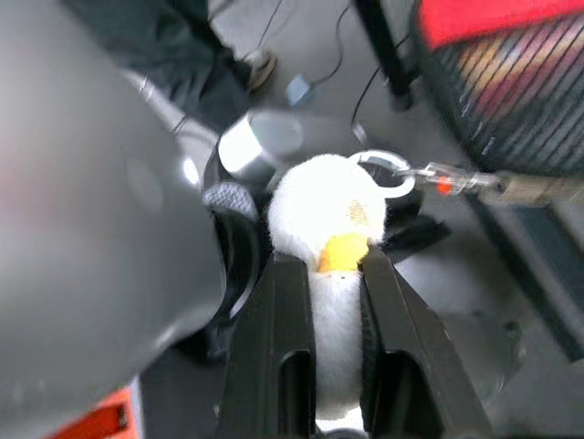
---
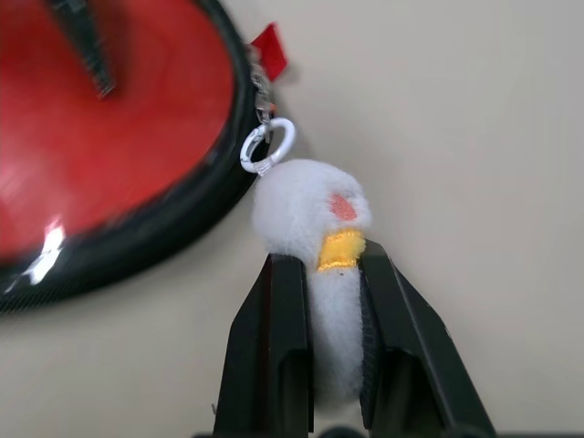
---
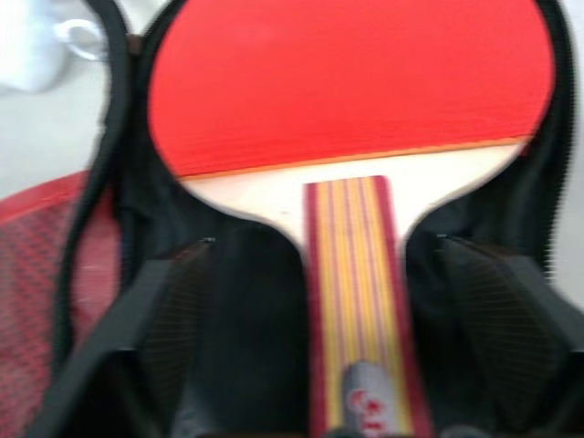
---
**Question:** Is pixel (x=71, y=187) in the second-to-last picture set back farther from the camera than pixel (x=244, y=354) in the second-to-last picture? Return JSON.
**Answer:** {"result": true}

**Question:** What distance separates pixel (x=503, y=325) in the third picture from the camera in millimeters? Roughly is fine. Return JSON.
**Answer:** {"result_mm": 75}

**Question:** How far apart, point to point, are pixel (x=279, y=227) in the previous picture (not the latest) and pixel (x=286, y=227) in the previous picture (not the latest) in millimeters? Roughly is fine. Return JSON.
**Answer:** {"result_mm": 2}

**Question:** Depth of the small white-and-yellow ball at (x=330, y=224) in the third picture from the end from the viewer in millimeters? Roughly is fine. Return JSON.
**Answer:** {"result_mm": 84}

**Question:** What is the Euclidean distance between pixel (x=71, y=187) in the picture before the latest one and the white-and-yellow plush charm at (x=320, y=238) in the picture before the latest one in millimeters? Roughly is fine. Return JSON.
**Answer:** {"result_mm": 109}

